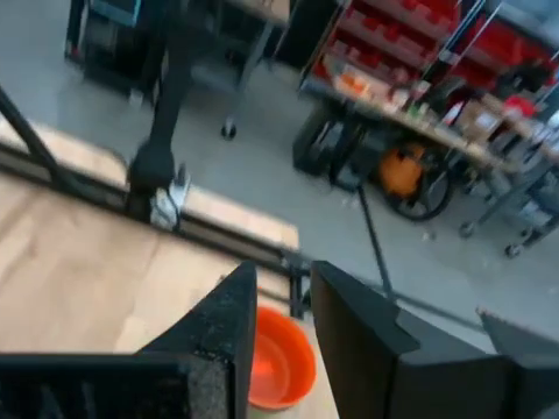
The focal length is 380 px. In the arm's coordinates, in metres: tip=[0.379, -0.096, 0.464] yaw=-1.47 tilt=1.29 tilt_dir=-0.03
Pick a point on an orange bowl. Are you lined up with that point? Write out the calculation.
Orange bowl: at (277, 356)
Where the gripper would land if lowered vertically: below the picture
Error right in the picture ≈ 0.159 m
Error up in the picture ≈ 0.169 m
Picture right, in the arm's axes = (cos(yaw), sin(yaw)) = (cos(-1.47), sin(-1.47)) = (0.101, -0.995)
Picture up, in the arm's axes = (-sin(yaw), cos(yaw)) = (0.995, 0.101)
Move = error right * picture right + error up * picture up = 0.159 * (0.101, -0.995) + 0.169 * (0.995, 0.101) = (0.184, -0.141) m
Target = tip + move = (0.379, -0.096) + (0.184, -0.141) = (0.563, -0.237) m
Distance to move = sqrt(0.184^2 + (-0.141)^2) = 0.232 m
Lined up (within 0.02 m)? 0.232 >= 0.02, so no
